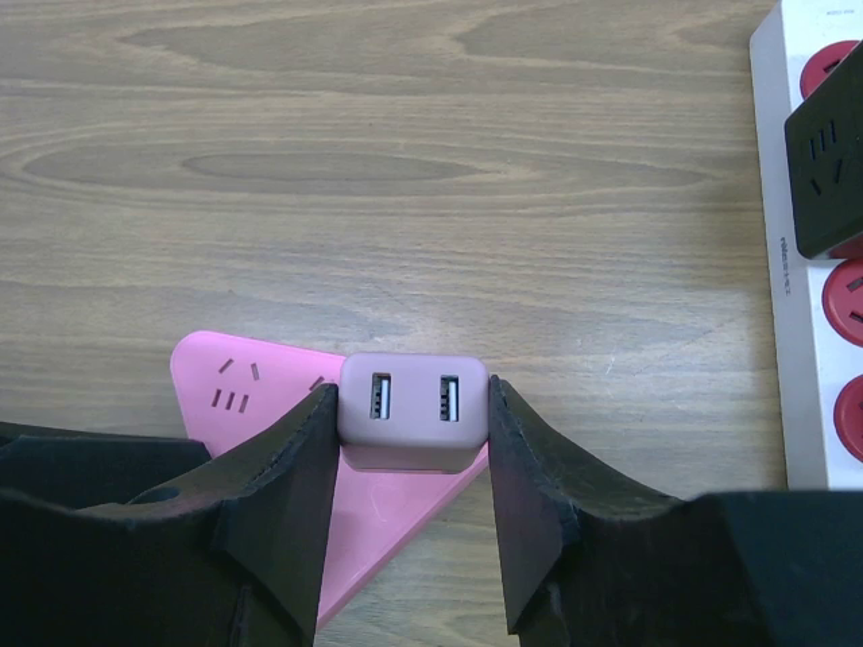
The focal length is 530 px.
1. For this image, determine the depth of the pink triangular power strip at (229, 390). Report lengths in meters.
In camera coordinates, the pink triangular power strip at (229, 390) has a depth of 0.223m.
